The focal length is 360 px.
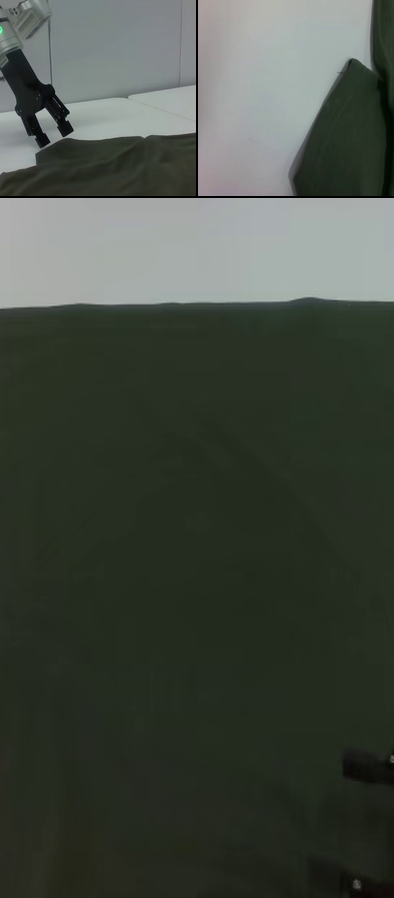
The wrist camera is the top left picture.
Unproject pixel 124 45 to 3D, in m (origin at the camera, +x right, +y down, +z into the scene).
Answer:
(0.070, -0.139, 0.950)

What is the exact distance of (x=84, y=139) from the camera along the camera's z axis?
637 mm

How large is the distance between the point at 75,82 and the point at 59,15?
172mm

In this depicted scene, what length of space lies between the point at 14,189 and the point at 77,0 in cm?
54.8

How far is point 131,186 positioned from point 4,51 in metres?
0.27

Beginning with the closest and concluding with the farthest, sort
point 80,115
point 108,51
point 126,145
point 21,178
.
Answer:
point 21,178 → point 126,145 → point 80,115 → point 108,51

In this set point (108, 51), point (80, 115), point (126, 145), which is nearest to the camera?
point (126, 145)

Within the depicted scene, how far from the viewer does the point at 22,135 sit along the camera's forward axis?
66.6 cm

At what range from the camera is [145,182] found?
45.0 centimetres

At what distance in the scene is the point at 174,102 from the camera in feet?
2.92

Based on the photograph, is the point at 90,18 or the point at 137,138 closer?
the point at 137,138

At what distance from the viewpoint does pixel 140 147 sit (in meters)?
0.56

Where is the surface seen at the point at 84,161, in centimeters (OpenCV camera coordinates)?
(-1.9, 9.0, 51.1)

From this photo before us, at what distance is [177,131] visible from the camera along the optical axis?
0.67 metres

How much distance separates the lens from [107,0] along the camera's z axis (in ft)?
2.94

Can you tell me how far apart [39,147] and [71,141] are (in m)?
0.06

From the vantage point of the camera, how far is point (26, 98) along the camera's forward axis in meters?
0.56

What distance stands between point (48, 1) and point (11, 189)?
51.3cm

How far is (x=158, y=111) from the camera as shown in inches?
31.82

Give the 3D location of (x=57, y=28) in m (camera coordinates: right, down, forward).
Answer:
(-0.097, -0.167, 0.848)

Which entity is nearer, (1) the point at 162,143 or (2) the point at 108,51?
(1) the point at 162,143

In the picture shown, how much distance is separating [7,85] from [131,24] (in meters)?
0.36

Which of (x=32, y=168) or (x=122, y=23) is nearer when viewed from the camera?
(x=32, y=168)
